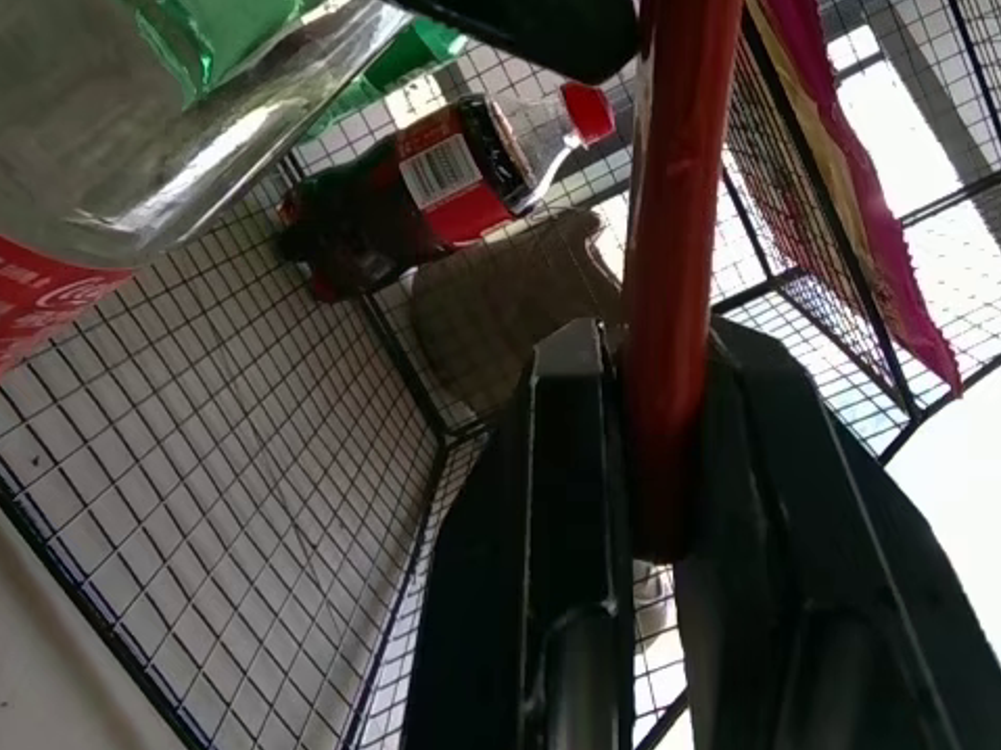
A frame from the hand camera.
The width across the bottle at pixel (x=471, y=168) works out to 56 mm.
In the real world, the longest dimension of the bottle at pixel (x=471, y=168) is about 153 mm.
